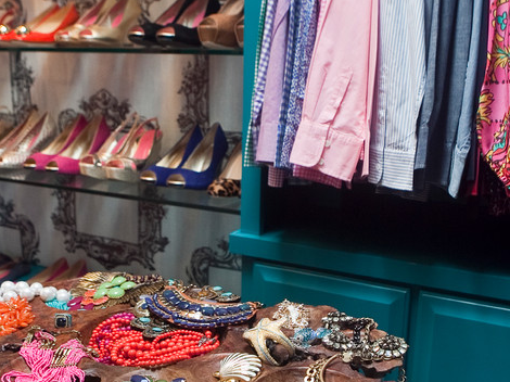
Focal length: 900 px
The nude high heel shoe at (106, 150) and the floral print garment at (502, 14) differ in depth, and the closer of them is the floral print garment.
